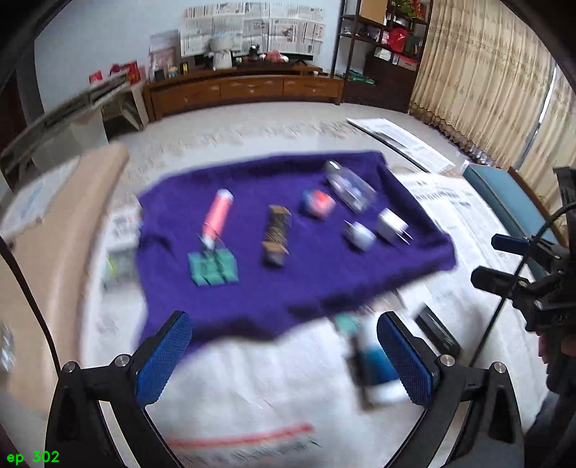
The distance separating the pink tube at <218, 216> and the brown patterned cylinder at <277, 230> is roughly 71 mm.
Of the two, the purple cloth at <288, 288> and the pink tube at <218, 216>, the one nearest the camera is the purple cloth.
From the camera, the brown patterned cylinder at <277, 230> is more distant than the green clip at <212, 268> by 35 mm.
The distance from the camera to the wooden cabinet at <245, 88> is 1539 mm.
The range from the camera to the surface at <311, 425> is 141 mm.
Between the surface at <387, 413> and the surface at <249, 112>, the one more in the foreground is the surface at <387, 413>.
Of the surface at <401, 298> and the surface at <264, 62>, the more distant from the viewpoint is the surface at <264, 62>.
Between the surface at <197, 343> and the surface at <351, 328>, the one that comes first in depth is the surface at <197, 343>.
